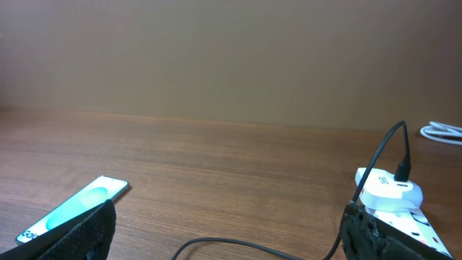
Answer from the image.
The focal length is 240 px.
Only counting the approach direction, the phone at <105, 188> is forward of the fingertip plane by 23.3 cm.
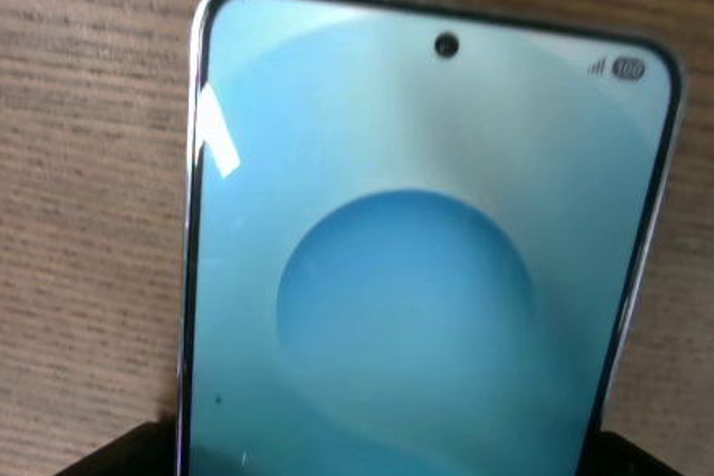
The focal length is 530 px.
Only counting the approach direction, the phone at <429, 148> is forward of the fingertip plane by 0.7 cm.
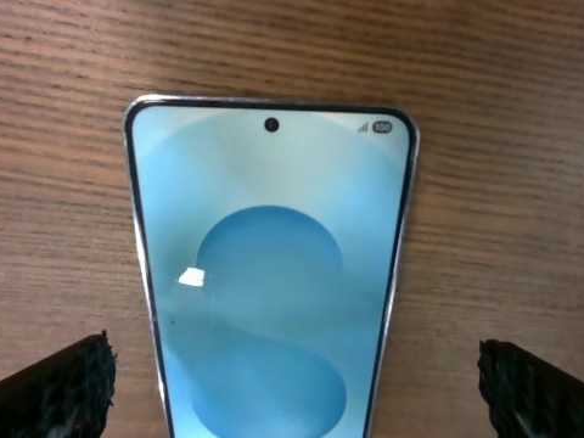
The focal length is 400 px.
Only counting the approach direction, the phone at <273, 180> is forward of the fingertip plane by 2.3 cm.
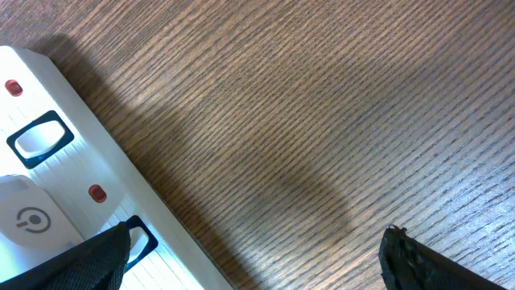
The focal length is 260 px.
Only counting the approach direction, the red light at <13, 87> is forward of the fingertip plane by 2.9 cm.
